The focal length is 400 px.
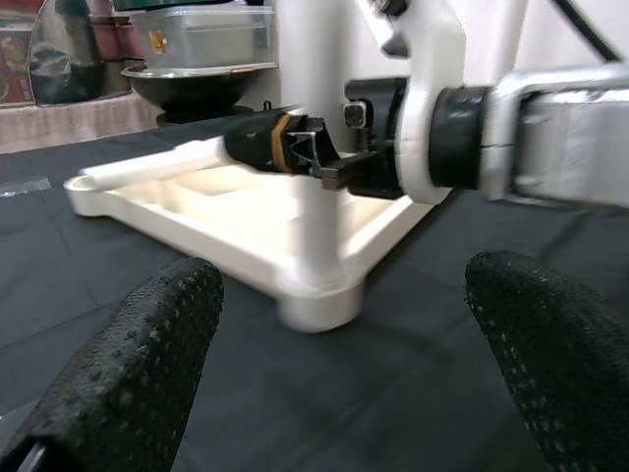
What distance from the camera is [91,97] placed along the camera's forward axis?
1080 mm

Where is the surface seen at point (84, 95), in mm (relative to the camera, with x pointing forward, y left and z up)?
(1063, 631, 370)

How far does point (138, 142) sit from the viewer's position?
2.402 ft

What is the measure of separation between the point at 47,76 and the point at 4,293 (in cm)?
92.4

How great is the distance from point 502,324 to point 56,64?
49.04 inches

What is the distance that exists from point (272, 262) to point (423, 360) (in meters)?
0.121

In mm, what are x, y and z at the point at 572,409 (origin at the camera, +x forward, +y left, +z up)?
(65, -42, -29)

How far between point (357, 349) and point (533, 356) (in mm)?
197

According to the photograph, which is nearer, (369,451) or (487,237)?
(369,451)

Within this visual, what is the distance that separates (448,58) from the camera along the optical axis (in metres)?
0.181

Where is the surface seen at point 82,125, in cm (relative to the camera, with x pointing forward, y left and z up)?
(107.2, 64.1, 29.3)

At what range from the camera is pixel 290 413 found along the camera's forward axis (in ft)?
0.728

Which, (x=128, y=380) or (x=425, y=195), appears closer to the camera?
(x=128, y=380)

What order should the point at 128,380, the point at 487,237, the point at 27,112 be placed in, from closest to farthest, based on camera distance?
the point at 128,380
the point at 487,237
the point at 27,112

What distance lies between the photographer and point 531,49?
61.4cm

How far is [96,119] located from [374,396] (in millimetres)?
1144

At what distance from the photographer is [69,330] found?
28.1 cm

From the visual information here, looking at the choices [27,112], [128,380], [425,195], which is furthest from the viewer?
[27,112]

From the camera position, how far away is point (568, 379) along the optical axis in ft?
0.217

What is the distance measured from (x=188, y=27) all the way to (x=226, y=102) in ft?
0.639

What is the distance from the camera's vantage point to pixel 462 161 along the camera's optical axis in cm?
17.1

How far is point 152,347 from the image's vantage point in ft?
0.213

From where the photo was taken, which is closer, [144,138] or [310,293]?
[310,293]
